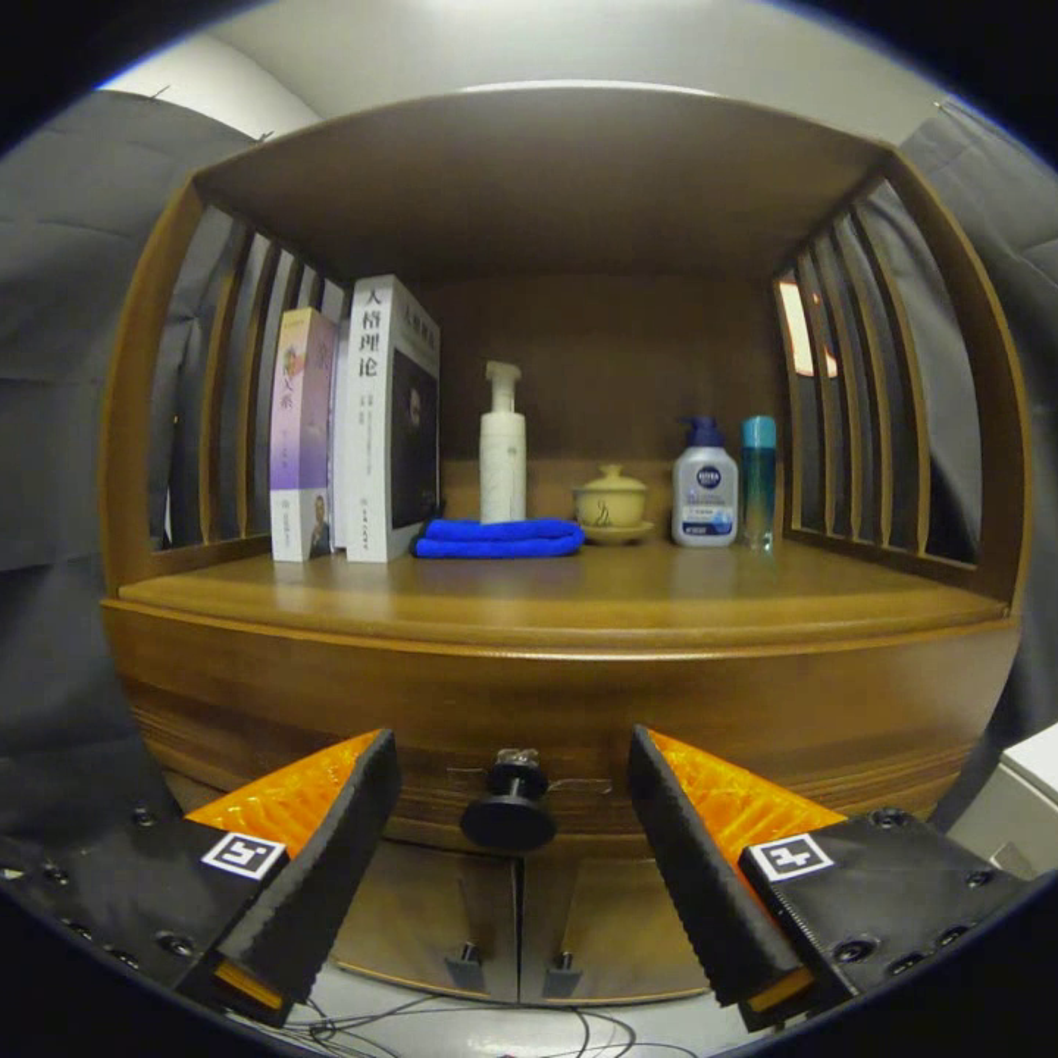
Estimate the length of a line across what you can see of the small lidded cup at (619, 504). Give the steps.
Actual span: about 6.9 cm
Edges: (575, 512), (648, 500)
Apparent span = sqrt((648 - 575)^2 + (512 - 500)^2) = 74 px
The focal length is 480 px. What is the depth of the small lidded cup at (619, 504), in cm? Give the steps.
Distance = focal length * actual span / apparent span = 480 * 6.9 / 74 = 44.8 cm
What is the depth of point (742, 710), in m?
0.179
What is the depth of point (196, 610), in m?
0.218
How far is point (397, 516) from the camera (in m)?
0.378
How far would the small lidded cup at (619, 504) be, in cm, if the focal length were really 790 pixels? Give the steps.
Distance = focal length * actual span / apparent span = 790 * 6.9 / 74 = 73.7 cm
